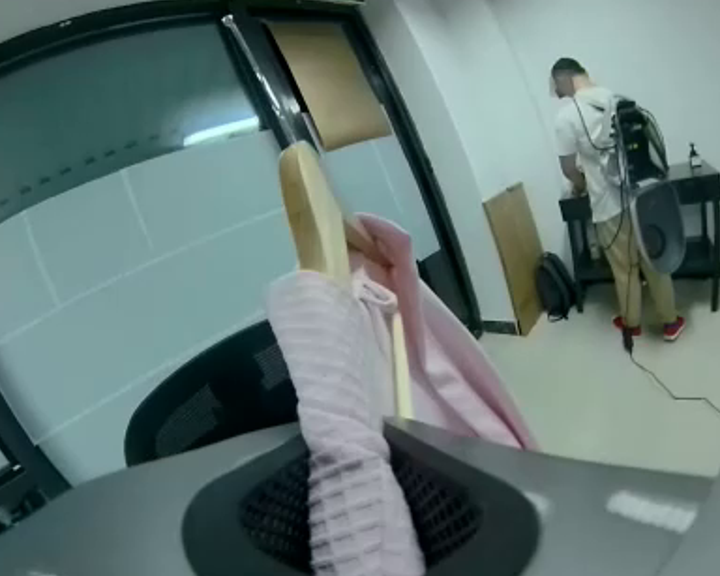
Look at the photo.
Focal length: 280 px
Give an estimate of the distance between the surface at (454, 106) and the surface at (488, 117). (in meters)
0.43 metres
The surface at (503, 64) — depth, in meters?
1.58 metres
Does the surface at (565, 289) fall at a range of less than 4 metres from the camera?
yes
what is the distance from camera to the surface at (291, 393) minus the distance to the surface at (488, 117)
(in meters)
-1.45 metres
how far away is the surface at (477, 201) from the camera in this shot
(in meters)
1.70 metres
